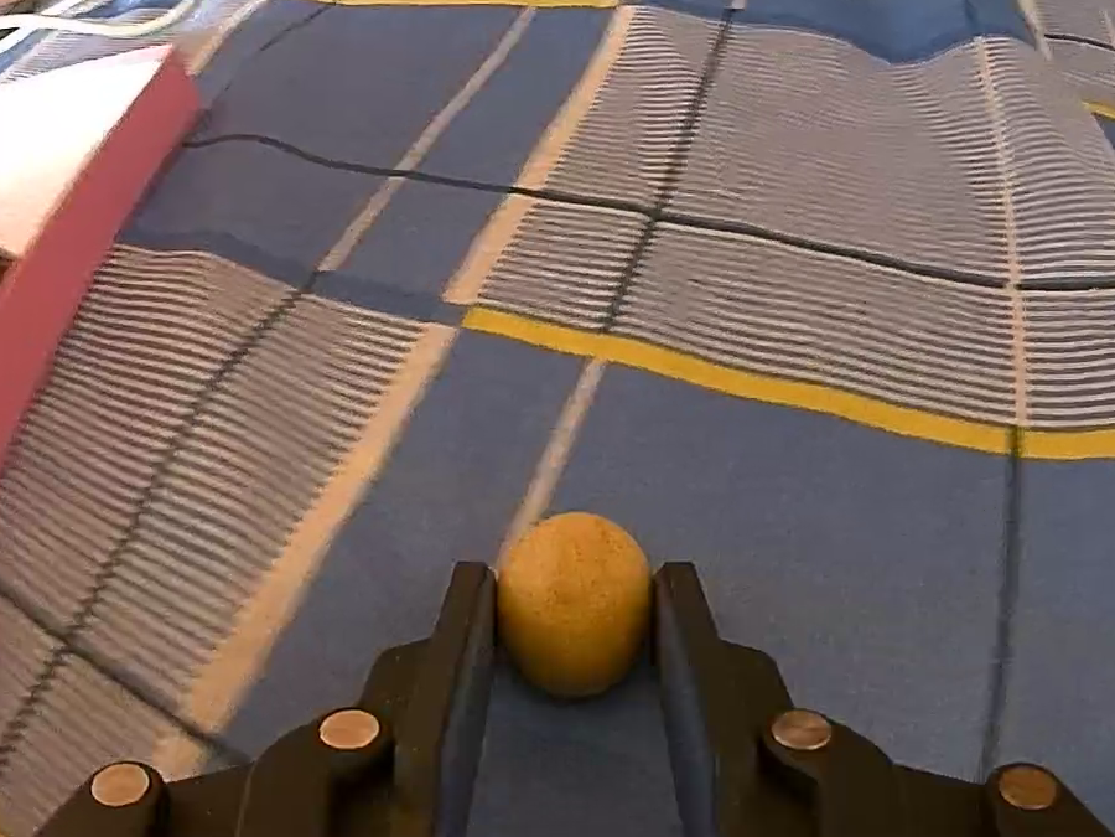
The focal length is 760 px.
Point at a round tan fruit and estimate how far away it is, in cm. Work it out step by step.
Pixel: (574, 604)
Edge pixels: (574, 512), (574, 701)
Size in the image = 701 - 512 = 189 px
Physical size ≈ 3.1 cm
Depth = focal length × physical size / size in the image = 760 × 3.1 / 189 = 12.5 cm
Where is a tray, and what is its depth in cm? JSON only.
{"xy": [8, 385], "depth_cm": 15.8}
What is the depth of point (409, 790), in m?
0.072
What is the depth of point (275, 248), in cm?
20.0
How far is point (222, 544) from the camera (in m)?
0.142
